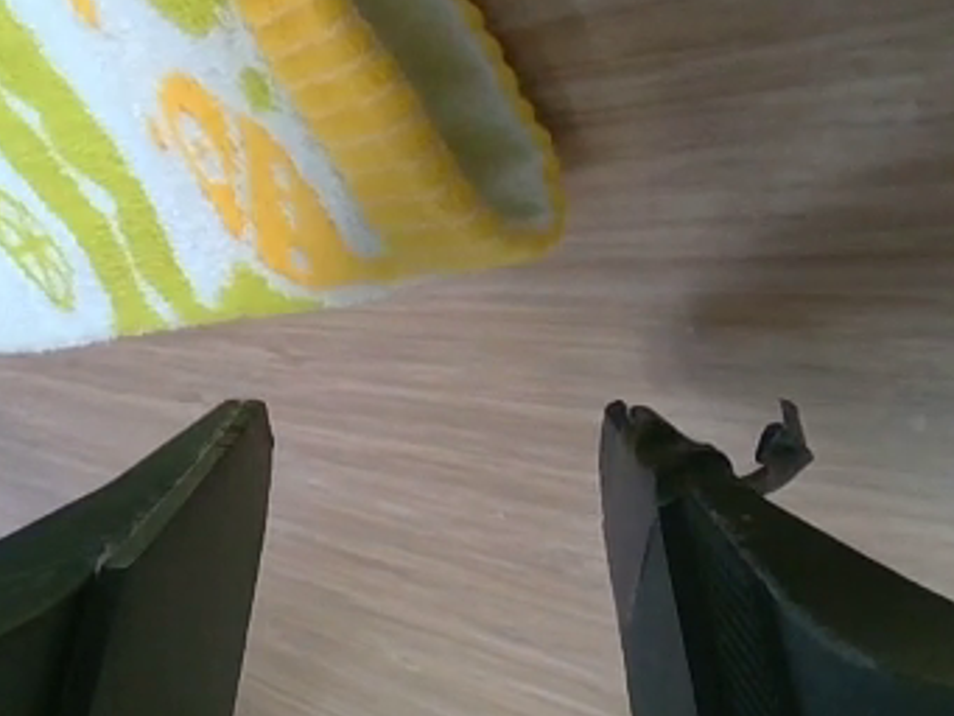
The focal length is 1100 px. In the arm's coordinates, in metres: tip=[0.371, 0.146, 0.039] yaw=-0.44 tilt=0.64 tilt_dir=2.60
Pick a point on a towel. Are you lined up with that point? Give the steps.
Towel: pixel (65, 37)
Spot straight below the gripper: (535, 311)
Offset right in the image ≈ -0.085 m
Offset up in the image ≈ 0.019 m
Image right, in the arm's axes = (cos(yaw), sin(yaw)) = (cos(-0.44), sin(-0.44)) = (0.905, -0.426)
Image up, in the arm's axes = (-sin(yaw), cos(yaw)) = (0.426, 0.905)
Move = offset right · image right + offset up · image up = -0.085 · (0.905, -0.426) + 0.019 · (0.426, 0.905) = (-0.069, 0.053) m
New position = tip + move = (0.371, 0.146) + (-0.069, 0.053) = (0.302, 0.199) m
Distance to move = √((-0.069)² + 0.053²) = 0.087 m
Lined up (within 0.02 m)? 0.087 ≥ 0.02, so no
